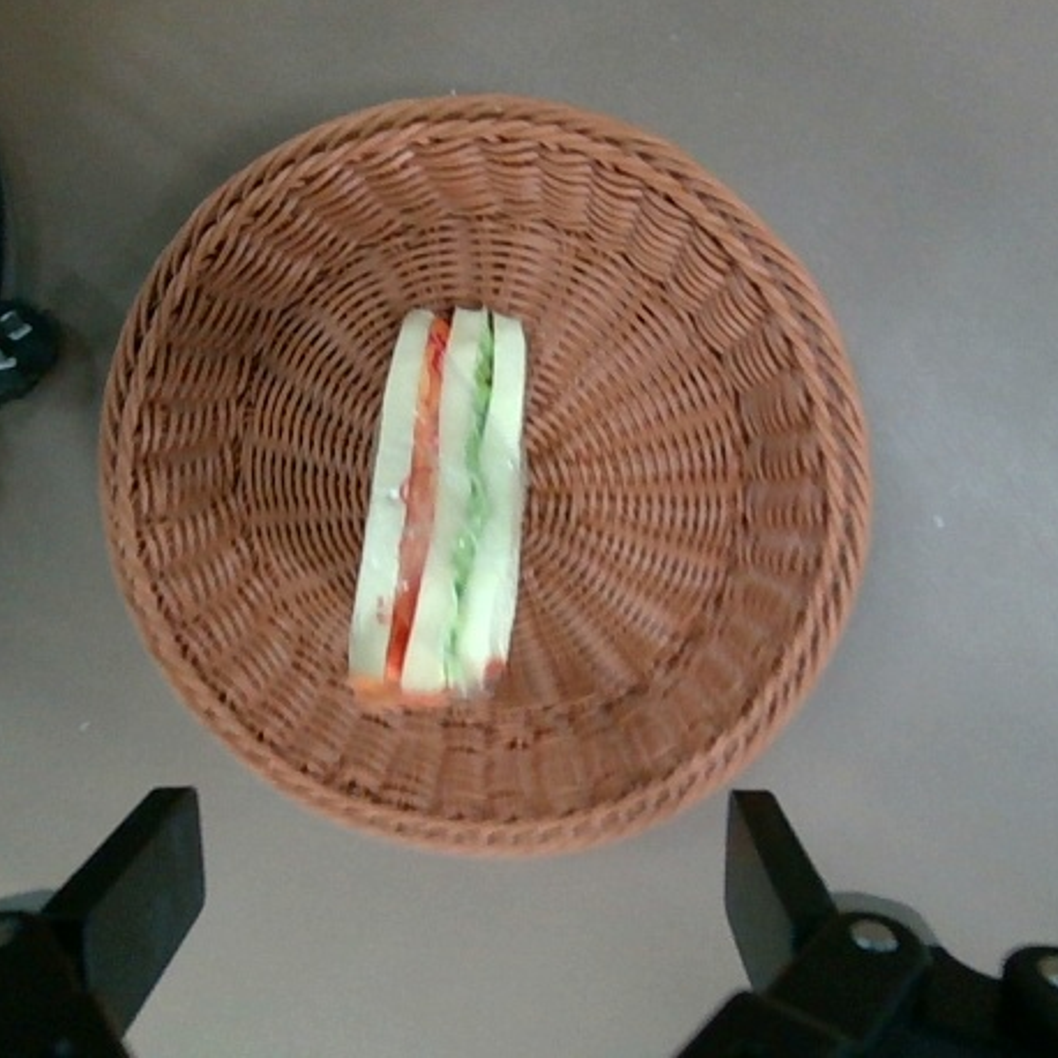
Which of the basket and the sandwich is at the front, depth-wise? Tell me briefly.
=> The sandwich.
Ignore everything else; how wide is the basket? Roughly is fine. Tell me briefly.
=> About 29 centimetres, judging by the image.
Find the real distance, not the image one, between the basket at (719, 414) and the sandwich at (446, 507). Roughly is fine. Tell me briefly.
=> Best guess: 13 centimetres.
